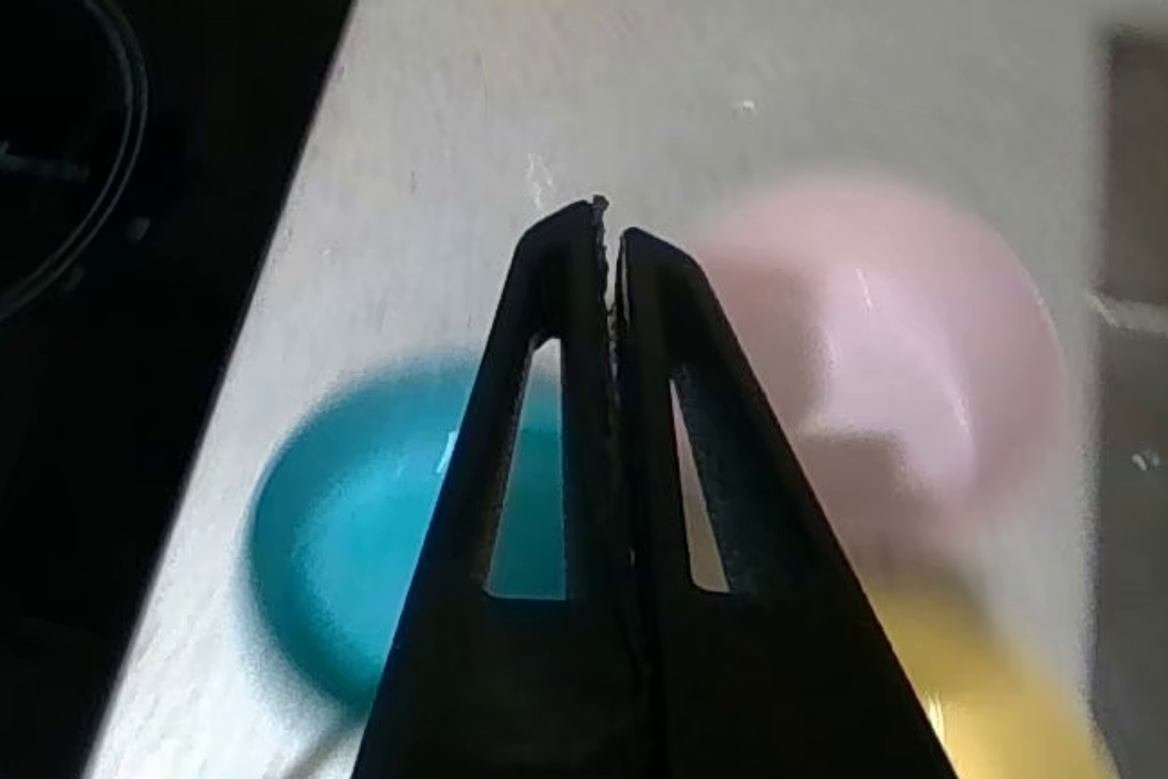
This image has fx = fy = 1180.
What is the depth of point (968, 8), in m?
0.44
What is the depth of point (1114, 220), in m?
0.40
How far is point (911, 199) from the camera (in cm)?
38.7
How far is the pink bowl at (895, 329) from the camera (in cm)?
38.3
